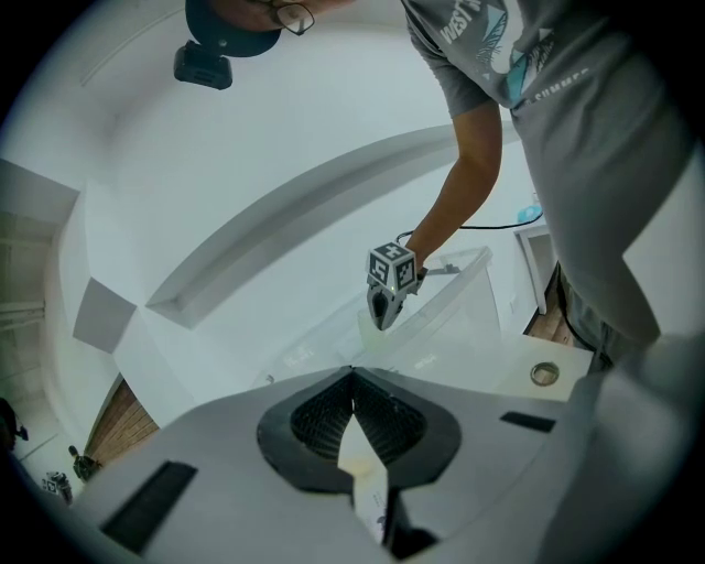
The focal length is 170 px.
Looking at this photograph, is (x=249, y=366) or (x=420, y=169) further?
(x=420, y=169)

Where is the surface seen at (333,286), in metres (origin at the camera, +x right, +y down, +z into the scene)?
(-0.078, 0.018, 0.635)

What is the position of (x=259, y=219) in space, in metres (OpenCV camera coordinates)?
(-0.343, -0.229, 0.540)

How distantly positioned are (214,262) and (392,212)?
2.515 ft

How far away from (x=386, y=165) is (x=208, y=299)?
96.1cm

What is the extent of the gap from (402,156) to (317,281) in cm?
72.5

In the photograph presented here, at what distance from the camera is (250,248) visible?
0.575 meters

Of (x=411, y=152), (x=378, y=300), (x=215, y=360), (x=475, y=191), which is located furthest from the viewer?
(x=411, y=152)

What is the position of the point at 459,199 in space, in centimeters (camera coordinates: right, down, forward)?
(21.2, -16.4, 27.8)

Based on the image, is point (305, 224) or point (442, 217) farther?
point (305, 224)

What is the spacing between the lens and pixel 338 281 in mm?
638

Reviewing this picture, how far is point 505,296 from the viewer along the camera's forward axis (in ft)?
2.593

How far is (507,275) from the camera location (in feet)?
2.608

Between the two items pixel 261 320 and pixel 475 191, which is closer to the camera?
pixel 475 191

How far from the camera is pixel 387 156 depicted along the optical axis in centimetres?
66.4

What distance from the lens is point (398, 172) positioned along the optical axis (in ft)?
2.250

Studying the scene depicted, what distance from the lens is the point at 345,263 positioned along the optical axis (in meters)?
0.642

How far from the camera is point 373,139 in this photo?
0.482 m

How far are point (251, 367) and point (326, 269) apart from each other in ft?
1.674

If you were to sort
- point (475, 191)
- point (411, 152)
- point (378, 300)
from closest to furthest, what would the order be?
1. point (475, 191)
2. point (378, 300)
3. point (411, 152)

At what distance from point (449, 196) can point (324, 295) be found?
0.511 meters

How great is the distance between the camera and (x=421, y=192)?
0.707 m

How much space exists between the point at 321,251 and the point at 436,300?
1.595 feet
